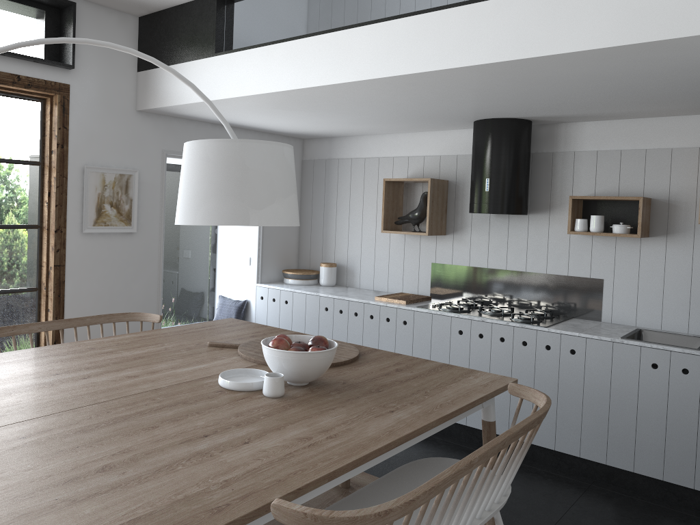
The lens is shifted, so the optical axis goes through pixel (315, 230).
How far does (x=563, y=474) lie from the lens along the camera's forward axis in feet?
12.4

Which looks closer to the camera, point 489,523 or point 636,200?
point 489,523

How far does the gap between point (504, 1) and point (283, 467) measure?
7.13 ft

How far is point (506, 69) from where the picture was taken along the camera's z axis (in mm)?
2841

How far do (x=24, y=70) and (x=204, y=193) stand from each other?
2582 mm

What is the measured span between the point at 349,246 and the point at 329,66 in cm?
253

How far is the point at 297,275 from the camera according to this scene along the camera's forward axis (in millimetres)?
5580

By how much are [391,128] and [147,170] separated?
1.98m

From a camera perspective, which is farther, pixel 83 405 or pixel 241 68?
pixel 241 68

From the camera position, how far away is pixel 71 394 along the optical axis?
7.29 feet

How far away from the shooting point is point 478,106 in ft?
12.6

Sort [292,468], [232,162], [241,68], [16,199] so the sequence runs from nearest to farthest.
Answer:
[292,468], [232,162], [241,68], [16,199]

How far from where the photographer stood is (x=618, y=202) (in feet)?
13.6

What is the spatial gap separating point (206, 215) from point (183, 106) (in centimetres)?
250

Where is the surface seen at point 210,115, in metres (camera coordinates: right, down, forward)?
(-0.81, -0.88, 4.66)

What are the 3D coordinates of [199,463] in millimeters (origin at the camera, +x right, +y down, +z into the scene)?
(-315, 643, 1663)

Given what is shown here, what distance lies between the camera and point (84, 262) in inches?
168

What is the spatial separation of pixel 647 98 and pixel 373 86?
5.09 feet

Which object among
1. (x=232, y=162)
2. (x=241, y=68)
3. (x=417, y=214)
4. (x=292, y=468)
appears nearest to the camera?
(x=292, y=468)

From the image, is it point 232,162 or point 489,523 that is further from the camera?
point 489,523

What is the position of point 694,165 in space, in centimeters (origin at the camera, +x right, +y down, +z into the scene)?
(242, -41, 385)

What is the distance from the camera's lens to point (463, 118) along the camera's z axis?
4.34 metres

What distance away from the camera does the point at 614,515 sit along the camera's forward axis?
3275mm
